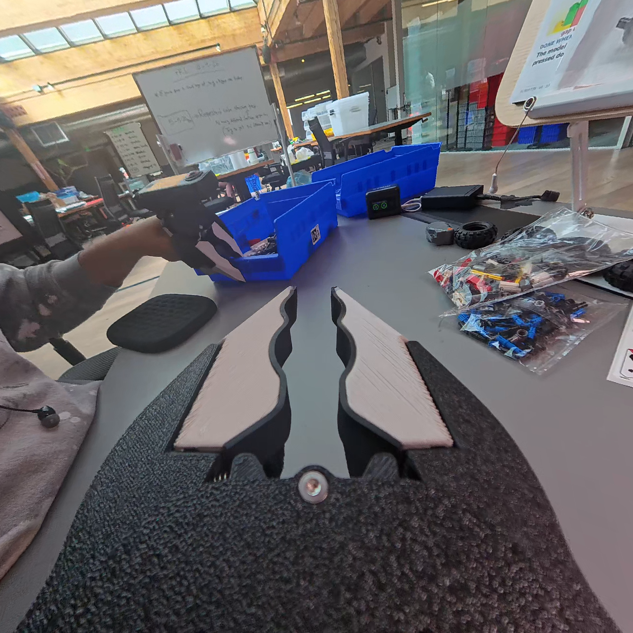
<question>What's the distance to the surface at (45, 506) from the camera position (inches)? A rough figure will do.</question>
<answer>8 inches</answer>
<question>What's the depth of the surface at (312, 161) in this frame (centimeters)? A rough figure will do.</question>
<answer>265 centimeters</answer>
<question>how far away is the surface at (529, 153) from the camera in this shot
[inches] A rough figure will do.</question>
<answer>137 inches</answer>
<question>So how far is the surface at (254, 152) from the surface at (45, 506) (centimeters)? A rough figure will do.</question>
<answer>307 centimeters</answer>
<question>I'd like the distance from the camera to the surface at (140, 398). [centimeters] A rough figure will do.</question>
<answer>30 centimeters</answer>
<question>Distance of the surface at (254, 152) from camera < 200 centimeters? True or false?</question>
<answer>False</answer>
